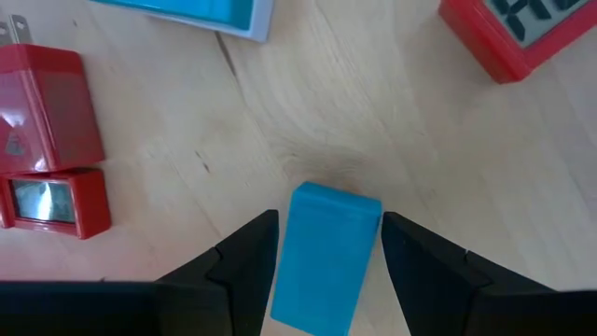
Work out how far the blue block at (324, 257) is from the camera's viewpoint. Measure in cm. Roughly 11 centimetres.
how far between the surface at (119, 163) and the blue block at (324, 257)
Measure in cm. Roughly 12 centimetres.
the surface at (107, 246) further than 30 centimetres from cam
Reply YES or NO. NO.
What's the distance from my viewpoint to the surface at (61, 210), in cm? Roughly 16 centimetres.
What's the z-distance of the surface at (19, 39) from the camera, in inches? Roughly 6 inches.
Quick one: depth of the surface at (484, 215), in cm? Roughly 12 centimetres.
